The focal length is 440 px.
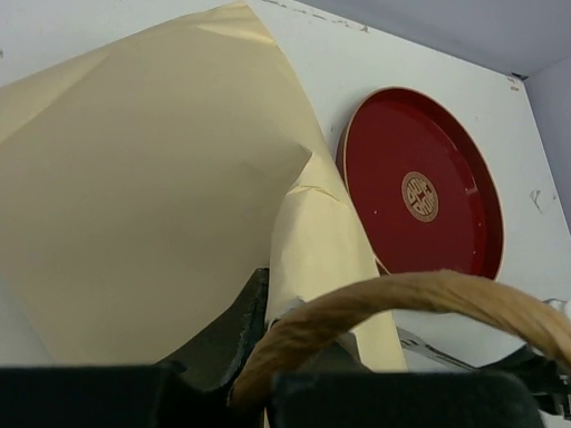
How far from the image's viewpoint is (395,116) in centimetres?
59.7

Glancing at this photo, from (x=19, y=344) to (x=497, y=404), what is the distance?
34.7cm

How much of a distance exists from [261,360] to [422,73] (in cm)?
68.1

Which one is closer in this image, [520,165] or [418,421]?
[418,421]

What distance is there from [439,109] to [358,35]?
16.1cm

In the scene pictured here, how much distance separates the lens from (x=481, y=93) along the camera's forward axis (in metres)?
0.753

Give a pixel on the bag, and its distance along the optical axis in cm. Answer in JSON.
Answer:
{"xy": [128, 186], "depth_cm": 28.1}

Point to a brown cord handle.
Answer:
(441, 299)

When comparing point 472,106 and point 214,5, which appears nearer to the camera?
point 214,5

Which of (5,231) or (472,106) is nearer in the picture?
(5,231)

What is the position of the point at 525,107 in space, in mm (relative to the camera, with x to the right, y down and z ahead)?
(477, -211, 833)

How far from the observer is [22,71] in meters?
0.355

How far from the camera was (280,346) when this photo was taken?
0.073 m

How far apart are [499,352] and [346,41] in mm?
473

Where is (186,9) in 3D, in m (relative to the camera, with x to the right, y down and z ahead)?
(-0.106, -0.219, 0.461)

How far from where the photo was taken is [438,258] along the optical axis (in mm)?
559

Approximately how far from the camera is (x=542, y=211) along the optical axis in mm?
755

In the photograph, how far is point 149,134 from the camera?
10.78 inches

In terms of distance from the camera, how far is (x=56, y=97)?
287mm
